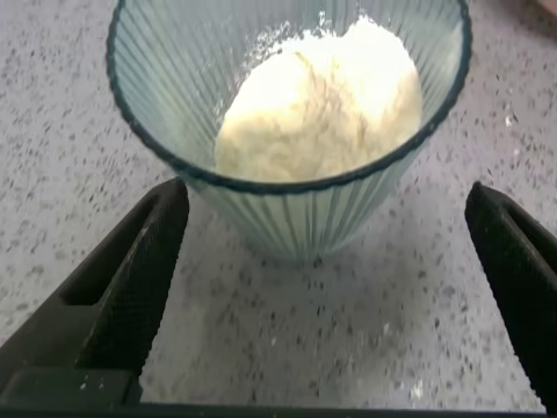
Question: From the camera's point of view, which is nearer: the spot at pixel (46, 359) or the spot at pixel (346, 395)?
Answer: the spot at pixel (46, 359)

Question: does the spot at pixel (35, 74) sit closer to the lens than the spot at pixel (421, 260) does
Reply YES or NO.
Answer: NO

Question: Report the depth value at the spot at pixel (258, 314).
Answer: 17.0 cm

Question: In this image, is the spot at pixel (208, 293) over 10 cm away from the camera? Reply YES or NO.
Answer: YES

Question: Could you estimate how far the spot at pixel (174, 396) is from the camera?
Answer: 16.2 cm

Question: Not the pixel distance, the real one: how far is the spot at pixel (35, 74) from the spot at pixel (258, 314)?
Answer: 19.7 cm

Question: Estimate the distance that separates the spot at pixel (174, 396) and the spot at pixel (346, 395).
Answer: 7.3 cm

